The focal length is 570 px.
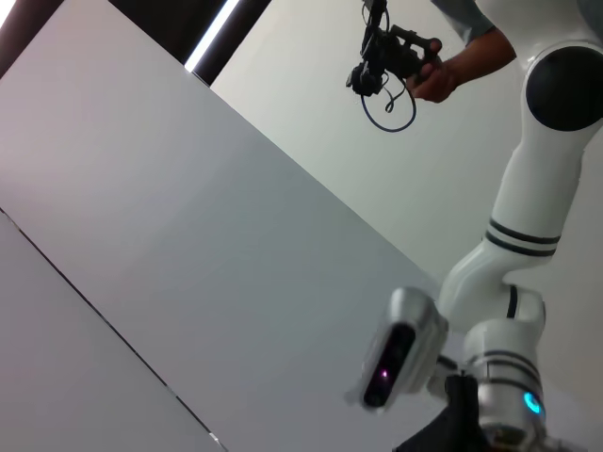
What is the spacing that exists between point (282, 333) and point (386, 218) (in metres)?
1.121

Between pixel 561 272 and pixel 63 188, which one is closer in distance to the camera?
pixel 63 188

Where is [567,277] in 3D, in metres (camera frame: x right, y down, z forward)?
(0.827, 0.147, 1.760)

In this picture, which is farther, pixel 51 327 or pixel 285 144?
pixel 285 144

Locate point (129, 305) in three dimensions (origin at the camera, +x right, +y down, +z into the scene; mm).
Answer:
(-290, 134, 1011)

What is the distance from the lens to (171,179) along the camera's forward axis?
3.383ft

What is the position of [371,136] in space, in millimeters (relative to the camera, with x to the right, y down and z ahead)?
(272, -332, 2044)

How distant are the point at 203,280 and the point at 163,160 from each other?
0.234 m

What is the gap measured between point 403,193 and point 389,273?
1110mm

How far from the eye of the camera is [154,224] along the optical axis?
102.5cm

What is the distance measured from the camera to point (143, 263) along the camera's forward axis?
1.018 meters

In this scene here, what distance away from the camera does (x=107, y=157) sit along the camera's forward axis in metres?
1.068

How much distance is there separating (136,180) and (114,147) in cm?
8.0

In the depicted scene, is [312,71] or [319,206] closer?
[319,206]

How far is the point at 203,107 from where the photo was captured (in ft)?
3.419

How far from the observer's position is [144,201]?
103.7 centimetres

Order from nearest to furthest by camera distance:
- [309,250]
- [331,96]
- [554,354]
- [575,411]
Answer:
1. [575,411]
2. [309,250]
3. [554,354]
4. [331,96]

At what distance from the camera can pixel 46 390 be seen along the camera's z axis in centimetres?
79.4

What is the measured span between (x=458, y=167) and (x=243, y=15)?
115.3 centimetres

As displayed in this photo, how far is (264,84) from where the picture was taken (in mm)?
2183

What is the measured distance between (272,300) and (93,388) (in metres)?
0.301

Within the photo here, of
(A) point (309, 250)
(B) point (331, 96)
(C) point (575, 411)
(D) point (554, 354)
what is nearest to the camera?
(C) point (575, 411)

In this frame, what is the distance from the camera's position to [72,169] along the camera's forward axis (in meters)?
1.083
